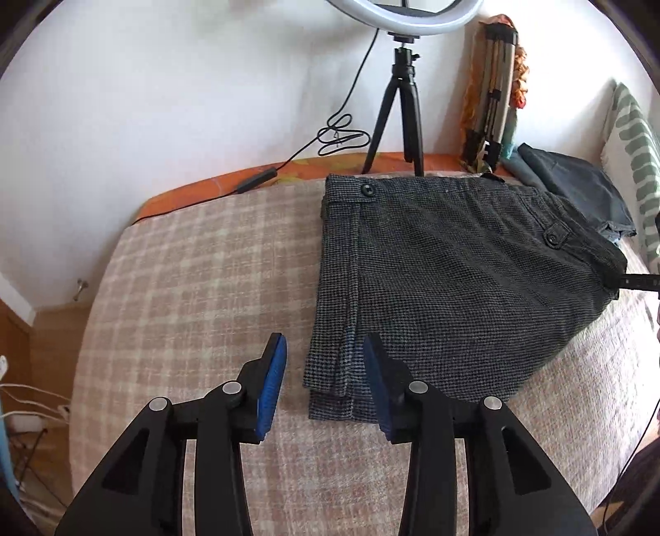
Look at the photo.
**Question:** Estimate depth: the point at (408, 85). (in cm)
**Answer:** 25.5 centimeters

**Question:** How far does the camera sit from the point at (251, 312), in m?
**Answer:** 0.235 meters

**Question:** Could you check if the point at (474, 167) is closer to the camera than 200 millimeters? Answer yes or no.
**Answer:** no

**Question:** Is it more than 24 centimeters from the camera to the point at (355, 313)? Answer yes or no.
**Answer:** no

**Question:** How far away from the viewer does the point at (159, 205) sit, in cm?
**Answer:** 39.3 centimeters

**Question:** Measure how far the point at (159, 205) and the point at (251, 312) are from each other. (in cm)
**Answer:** 33.4 centimeters

